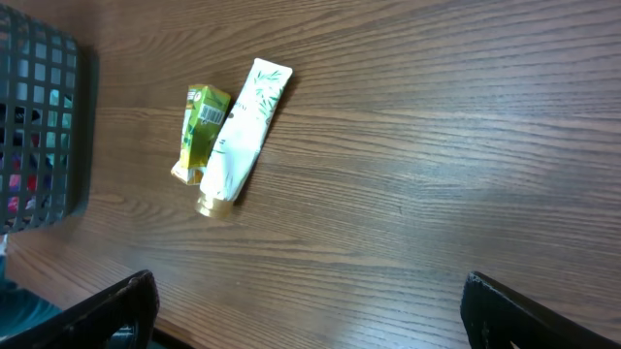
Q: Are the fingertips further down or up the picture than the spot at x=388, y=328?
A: up
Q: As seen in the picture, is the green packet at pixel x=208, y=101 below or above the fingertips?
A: above
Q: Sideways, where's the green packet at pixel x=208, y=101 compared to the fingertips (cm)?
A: left 13.2 centimeters
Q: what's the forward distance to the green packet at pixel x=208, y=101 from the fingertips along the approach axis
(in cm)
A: 33.9 centimeters
